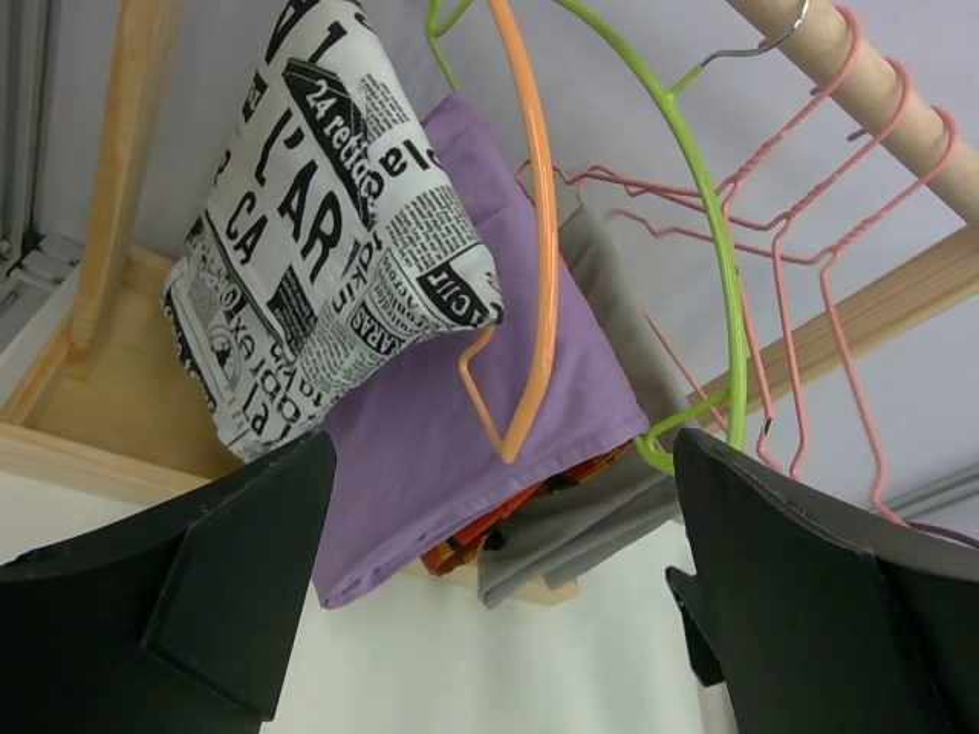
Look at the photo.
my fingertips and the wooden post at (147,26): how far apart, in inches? 11.8 in, roughly.
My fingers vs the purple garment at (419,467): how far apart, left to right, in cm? Looks like 5.6 cm to the left.
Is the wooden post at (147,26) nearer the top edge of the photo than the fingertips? Yes.
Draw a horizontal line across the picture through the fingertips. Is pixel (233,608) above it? No.
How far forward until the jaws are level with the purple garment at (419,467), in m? 0.133 m forward.
